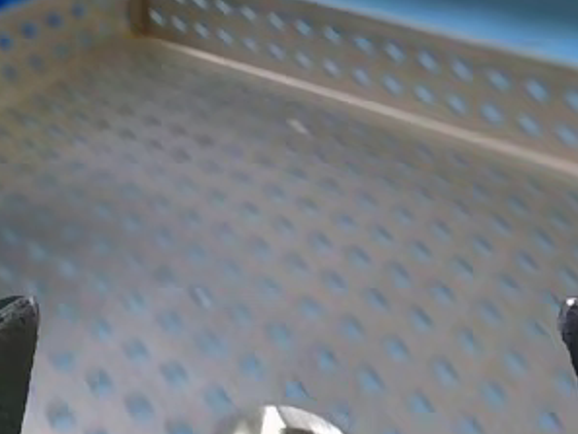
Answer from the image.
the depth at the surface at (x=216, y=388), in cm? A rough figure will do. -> The surface at (x=216, y=388) lies at roughly 20 cm from the camera.
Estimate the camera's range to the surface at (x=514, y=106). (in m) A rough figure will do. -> Measured from the camera, the surface at (x=514, y=106) is 0.30 m away.
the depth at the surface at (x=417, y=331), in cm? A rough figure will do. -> The camera sees the surface at (x=417, y=331) at a depth of 22 cm.
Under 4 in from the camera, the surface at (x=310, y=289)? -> No.
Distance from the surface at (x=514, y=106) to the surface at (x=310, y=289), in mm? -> In the real scene, the surface at (x=310, y=289) and the surface at (x=514, y=106) are separated by 121 mm, point to point.
